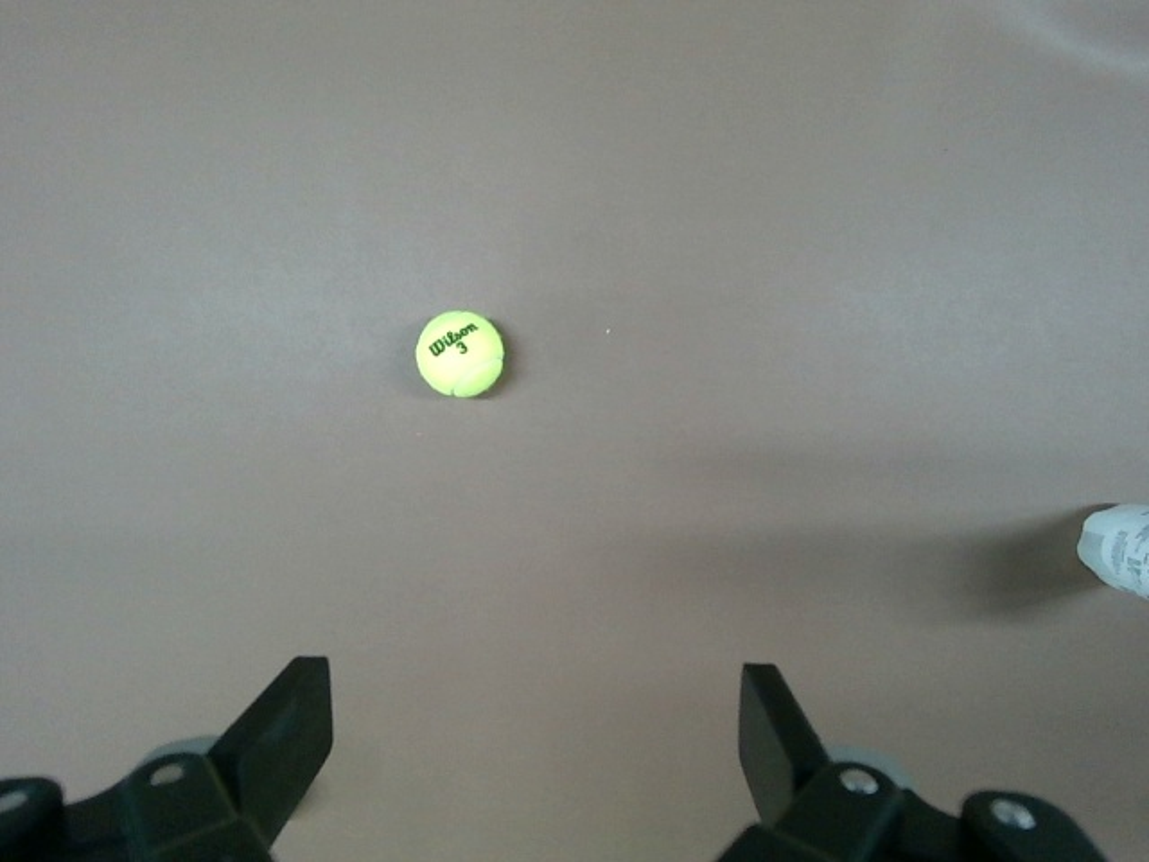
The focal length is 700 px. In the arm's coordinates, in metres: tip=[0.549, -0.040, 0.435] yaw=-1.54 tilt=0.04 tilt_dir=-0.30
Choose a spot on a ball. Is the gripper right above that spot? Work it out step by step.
Ball: at (460, 345)
Spot straight below the gripper: (563, 483)
Error right in the picture ~ -0.075 m
Error up in the picture ~ 0.116 m
Picture right, in the arm's axes = (cos(yaw), sin(yaw)) = (cos(-1.54), sin(-1.54)) = (0.031, -1.000)
Picture up, in the arm's axes = (-sin(yaw), cos(yaw)) = (1.000, 0.031)
Move = error right * picture right + error up * picture up = -0.075 * (0.031, -1.000) + 0.116 * (1.000, 0.031) = (0.114, 0.079) m
Goal = tip + move = (0.549, -0.040) + (0.114, 0.079) = (0.663, 0.039) m
Length of the move = sqrt(0.114**2 + 0.079**2) = 0.139 m
Lined up (within 0.02 m)? 0.139 >= 0.02, so no
